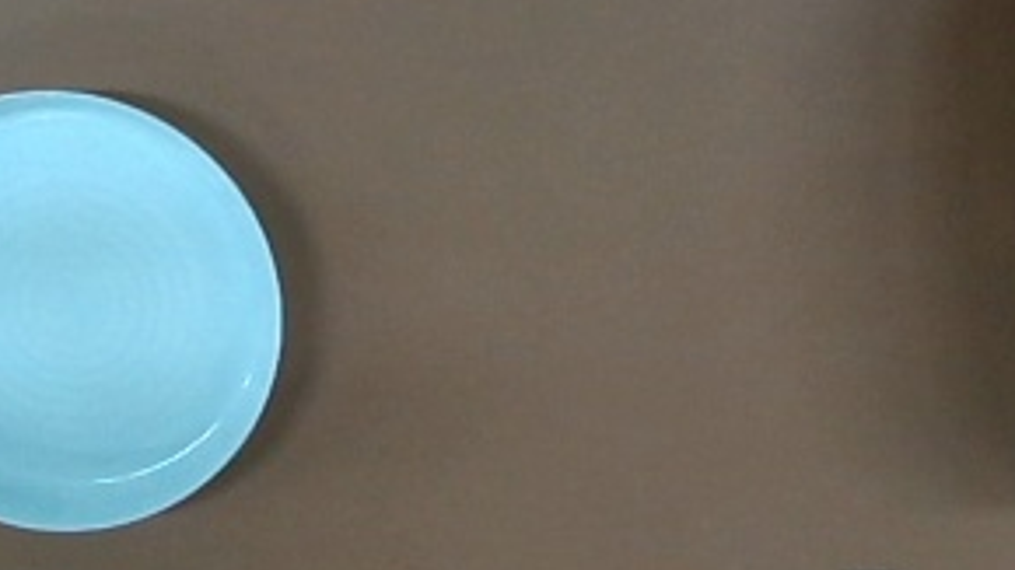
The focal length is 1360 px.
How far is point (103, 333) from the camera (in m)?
0.569
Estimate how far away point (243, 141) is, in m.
0.565
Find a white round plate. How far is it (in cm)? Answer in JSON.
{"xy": [50, 288], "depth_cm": 56.7}
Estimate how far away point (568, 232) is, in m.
0.568
